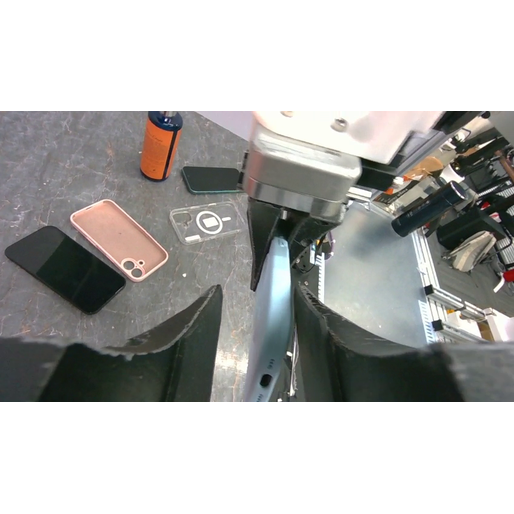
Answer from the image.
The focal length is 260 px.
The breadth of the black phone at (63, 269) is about 7.3 cm.
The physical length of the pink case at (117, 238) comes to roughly 15.6 cm.
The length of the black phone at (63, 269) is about 14.9 cm.
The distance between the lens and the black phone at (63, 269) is 37.2 cm.
